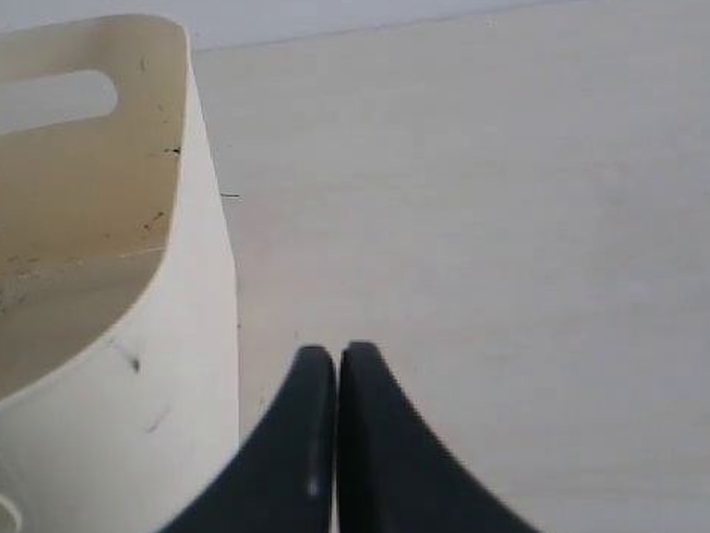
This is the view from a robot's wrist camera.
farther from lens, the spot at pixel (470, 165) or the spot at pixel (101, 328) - the spot at pixel (470, 165)
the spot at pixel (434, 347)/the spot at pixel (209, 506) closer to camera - the spot at pixel (209, 506)
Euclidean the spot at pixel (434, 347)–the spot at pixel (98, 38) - 213 millimeters
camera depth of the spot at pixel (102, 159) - 382 millimeters
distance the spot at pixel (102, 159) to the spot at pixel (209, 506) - 339 millimeters
